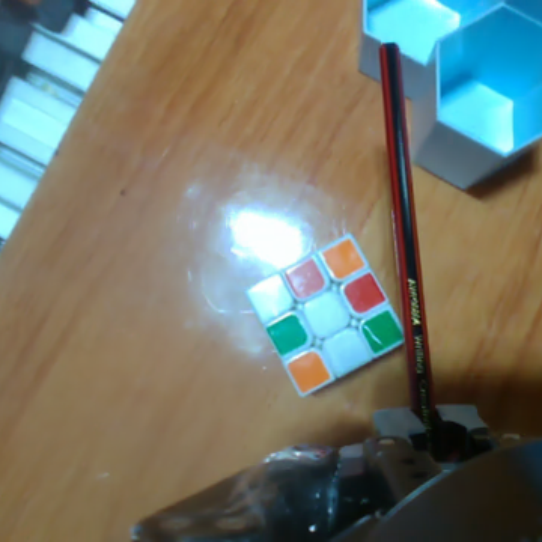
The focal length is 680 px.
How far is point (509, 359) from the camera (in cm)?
35.2
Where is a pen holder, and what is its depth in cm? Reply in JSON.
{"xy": [503, 76], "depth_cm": 33.8}
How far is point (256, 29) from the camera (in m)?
0.366
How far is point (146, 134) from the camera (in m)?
0.363
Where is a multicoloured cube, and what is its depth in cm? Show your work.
Position in the image: (327, 315)
Opposite edges: (274, 344), (381, 287)
Size in the image = √((381 − 274)² + (344 − 287)²) = 121 px
Actual size ≈ 5.4 cm
Depth = focal length × actual size / size in the image = 680 × 5.4 / 121 = 30.3 cm
